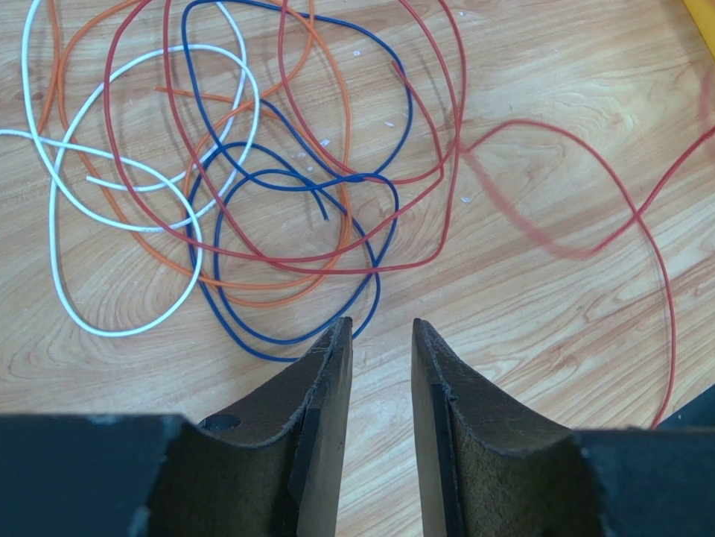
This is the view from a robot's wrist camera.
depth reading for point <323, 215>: 229 mm.
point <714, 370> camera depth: 279 mm.
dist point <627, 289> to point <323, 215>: 180 mm.
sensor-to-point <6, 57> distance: 207 mm.
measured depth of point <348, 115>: 241 mm.
